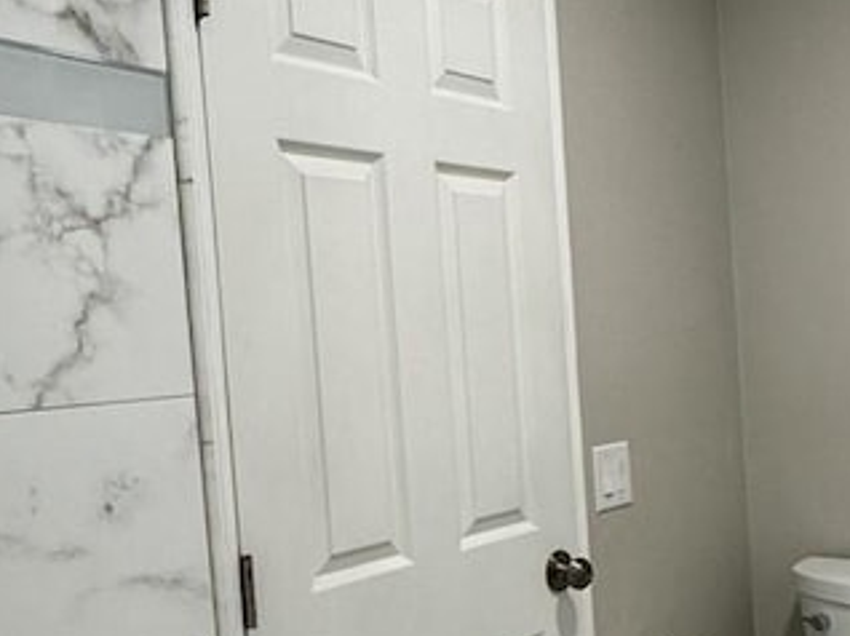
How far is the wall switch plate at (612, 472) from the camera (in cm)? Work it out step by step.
Edges: (609, 443), (613, 513)
Actual size ~ 13.2 cm
Apparent size = sqrt((613 - 609)**2 + (513 - 443)**2) = 70 px
Focal length ~ 940 px
Depth = focal length * actual size / apparent size = 940 * 13.2 / 70 = 177.3 cm
